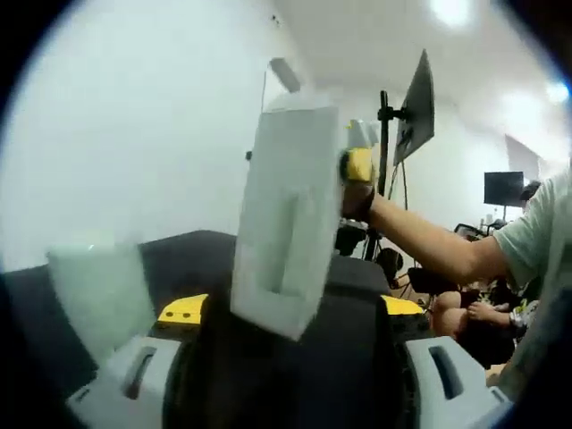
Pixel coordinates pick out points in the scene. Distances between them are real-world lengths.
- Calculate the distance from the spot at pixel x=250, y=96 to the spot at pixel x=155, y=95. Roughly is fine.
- 61 centimetres
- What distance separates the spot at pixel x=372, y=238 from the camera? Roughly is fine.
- 76 centimetres
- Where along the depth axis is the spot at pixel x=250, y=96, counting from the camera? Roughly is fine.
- 89 centimetres
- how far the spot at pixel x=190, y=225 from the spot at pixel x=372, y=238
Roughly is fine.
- 75 centimetres
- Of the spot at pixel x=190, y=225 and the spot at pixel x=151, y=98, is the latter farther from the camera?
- no
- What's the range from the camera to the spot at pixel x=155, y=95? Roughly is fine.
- 39 centimetres
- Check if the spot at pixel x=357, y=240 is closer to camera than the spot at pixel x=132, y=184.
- no
